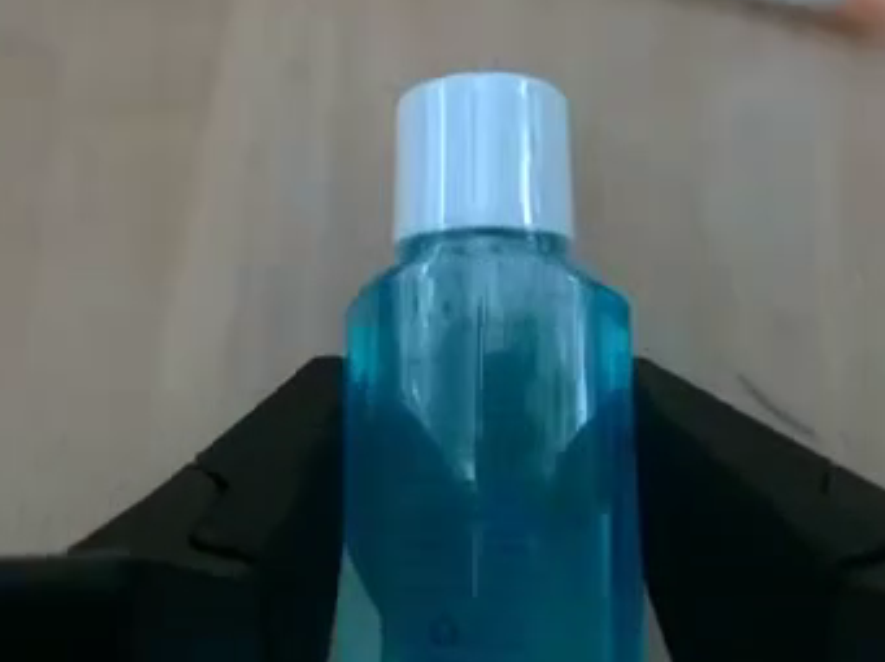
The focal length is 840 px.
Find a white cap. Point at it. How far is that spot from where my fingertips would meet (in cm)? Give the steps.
Where the fingertips would meet: pixel (484, 388), depth ≈ 11.0 cm
White cap: pixel (484, 164), depth ≈ 9.6 cm
Forward = object depth − fingertip depth = 9.6 − 11.0 = -1.4 cm
Right of the fingertips ≈ -0.1 cm
Down from the fingertips ≈ -2.8 cm
Straight-line distance = √(forward² + right² + down²) = √((-1.4)² + (-0.1)² + (-2.8)²) = 3.1 cm
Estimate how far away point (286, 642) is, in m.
0.066
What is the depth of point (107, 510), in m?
0.112
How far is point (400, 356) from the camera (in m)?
0.090
